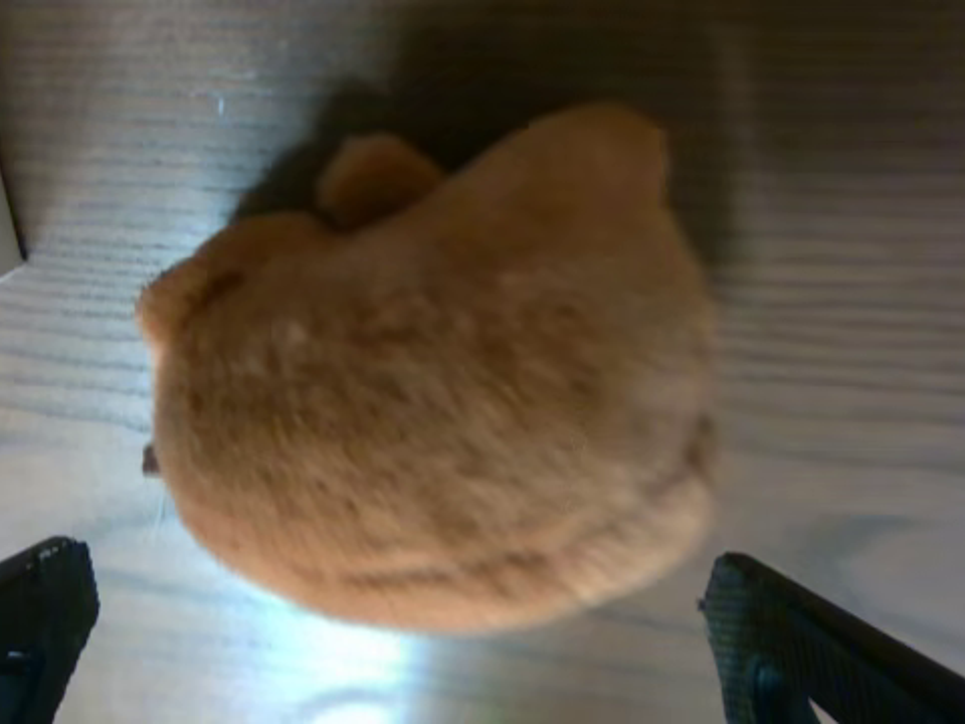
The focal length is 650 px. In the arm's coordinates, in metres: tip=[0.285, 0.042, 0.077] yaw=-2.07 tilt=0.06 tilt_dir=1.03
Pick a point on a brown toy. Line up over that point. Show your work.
Brown toy: pixel (433, 451)
Going straight down, the gripper lands at: (393, 588)
Error right in the picture ~ 0.004 m
Error up in the picture ~ 0.022 m
Picture right, in the arm's axes = (cos(yaw), sin(yaw)) = (cos(-2.07), sin(-2.07)) = (-0.479, -0.878)
Picture up, in the arm's axes = (-sin(yaw), cos(yaw)) = (0.878, -0.479)
Move = error right * picture right + error up * picture up = 0.004 * (-0.479, -0.878) + 0.022 * (0.878, -0.479) = (0.017, -0.014) m
Target = tip + move = (0.285, 0.042) + (0.017, -0.014) = (0.302, 0.028) m
Length of the move = sqrt(0.017**2 + (-0.014)**2) = 0.022 m
Lined up before moving (within 0.02 m)? 0.022 >= 0.02, so no
